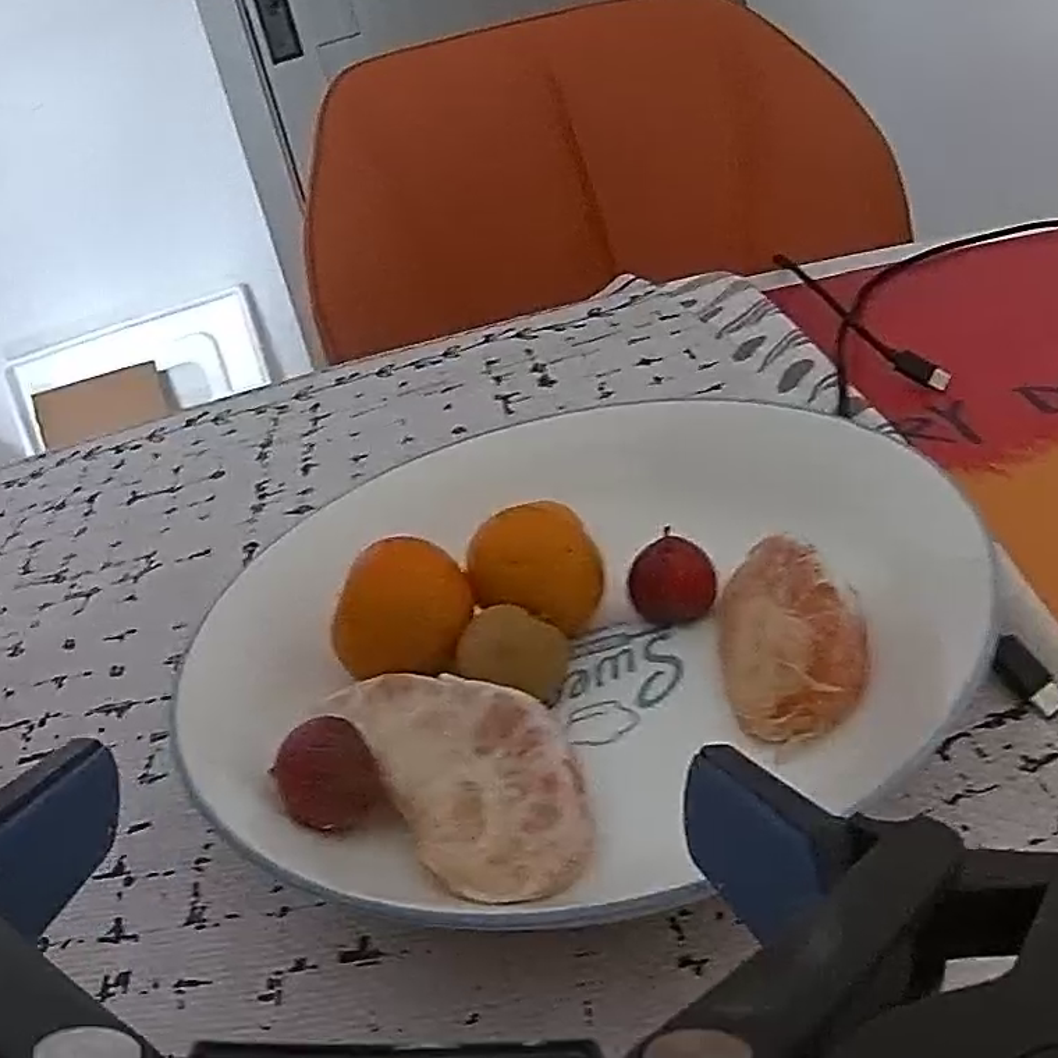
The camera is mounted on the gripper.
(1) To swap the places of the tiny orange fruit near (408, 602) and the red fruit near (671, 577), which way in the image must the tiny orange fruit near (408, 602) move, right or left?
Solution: Right.
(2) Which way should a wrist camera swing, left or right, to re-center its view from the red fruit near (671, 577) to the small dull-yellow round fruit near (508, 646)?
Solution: Left.
